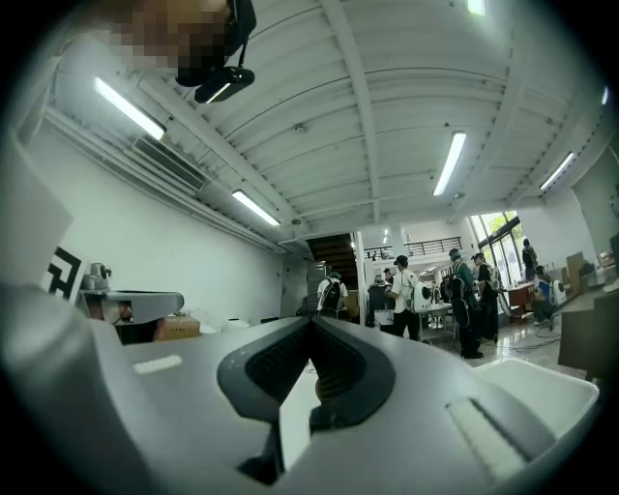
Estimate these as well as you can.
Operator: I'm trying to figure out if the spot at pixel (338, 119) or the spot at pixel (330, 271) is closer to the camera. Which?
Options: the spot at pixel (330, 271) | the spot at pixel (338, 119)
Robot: the spot at pixel (338, 119)
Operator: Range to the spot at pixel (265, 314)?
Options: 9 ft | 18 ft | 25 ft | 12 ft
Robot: 12 ft
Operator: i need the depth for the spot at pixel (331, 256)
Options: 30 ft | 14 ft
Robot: 14 ft
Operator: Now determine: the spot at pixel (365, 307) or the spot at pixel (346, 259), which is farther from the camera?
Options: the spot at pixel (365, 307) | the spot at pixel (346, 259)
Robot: the spot at pixel (346, 259)
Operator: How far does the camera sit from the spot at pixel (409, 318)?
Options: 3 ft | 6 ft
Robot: 6 ft
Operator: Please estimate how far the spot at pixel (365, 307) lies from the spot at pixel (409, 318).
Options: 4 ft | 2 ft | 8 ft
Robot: 4 ft
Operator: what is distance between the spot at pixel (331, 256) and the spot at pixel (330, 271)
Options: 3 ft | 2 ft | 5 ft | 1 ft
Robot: 2 ft
